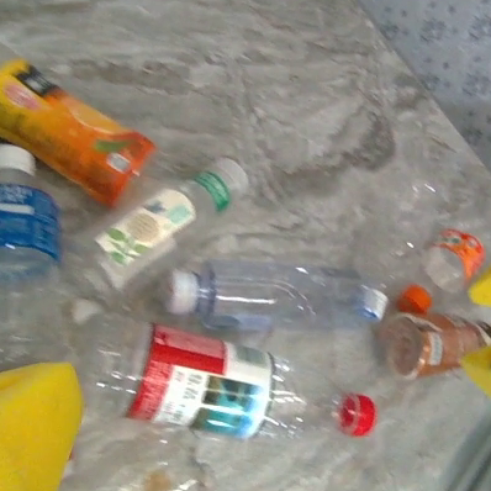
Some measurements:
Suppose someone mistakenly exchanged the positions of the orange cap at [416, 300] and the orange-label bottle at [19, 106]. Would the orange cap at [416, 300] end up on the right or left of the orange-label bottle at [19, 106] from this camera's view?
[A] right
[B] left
[B]
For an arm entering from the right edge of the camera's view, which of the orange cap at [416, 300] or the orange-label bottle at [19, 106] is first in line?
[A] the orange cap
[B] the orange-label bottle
[A]
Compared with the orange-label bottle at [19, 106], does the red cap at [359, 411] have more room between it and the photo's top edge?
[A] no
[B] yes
[B]
